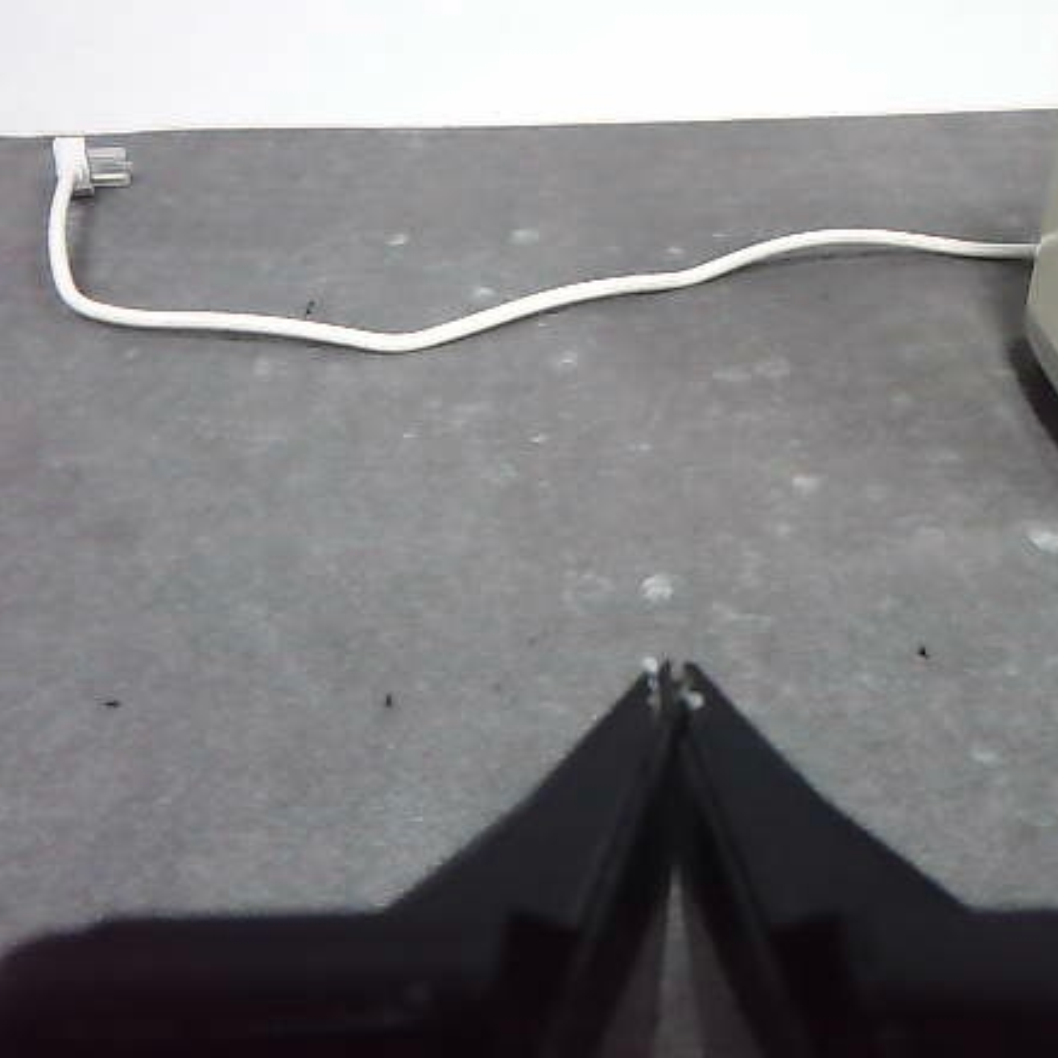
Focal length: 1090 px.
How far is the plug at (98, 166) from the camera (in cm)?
59.6
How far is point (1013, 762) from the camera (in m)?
0.274
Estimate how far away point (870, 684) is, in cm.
29.6
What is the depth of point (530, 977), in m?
0.061
